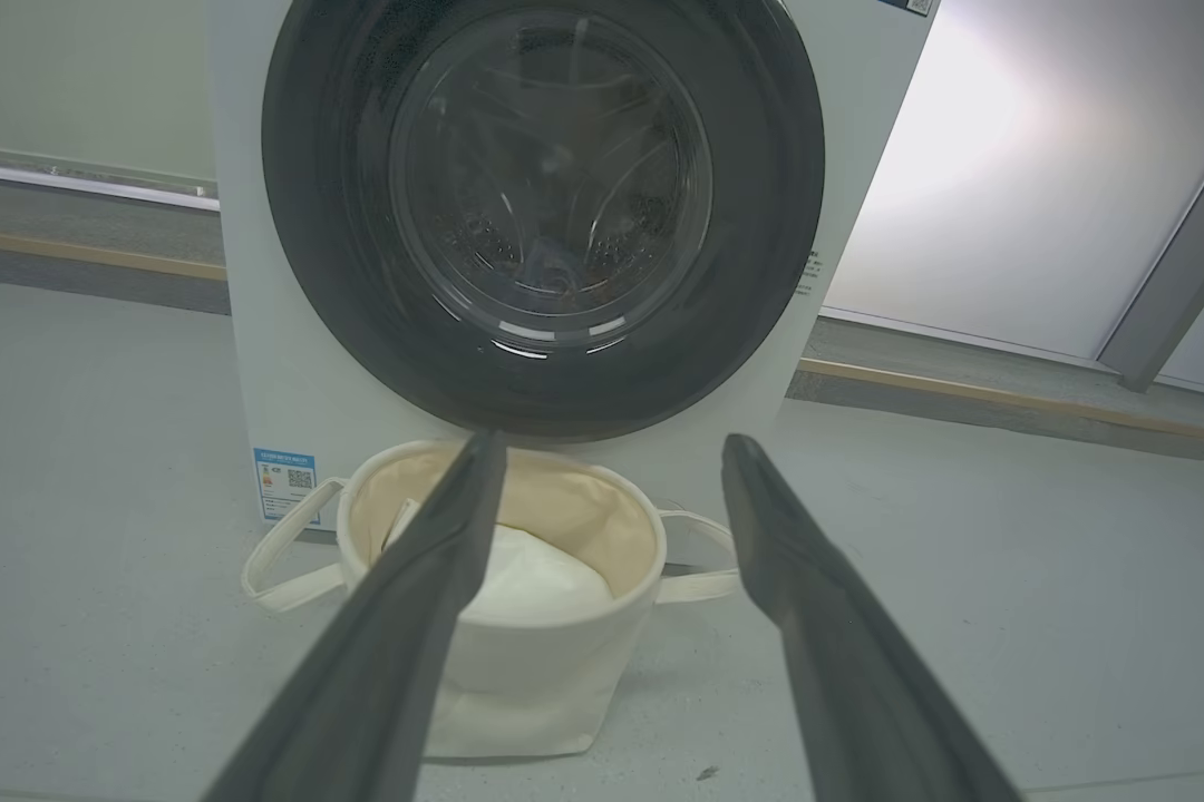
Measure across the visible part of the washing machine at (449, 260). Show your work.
Physical size ≈ 58.6 cm
Opposite edges: (226, 260), (836, 260)
Size in the image = 836 − 226 = 610 px
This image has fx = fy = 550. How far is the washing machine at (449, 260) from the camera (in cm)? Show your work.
Depth = focal length × physical size ÷ size in the image = 550 × 58.6 ÷ 610 = 52.8 cm
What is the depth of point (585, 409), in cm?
57.2
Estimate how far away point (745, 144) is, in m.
0.475
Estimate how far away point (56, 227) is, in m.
1.100
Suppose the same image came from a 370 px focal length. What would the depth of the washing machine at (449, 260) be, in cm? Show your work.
Depth = focal length × physical size ÷ size in the image = 370 × 58.6 ÷ 610 = 35.5 cm
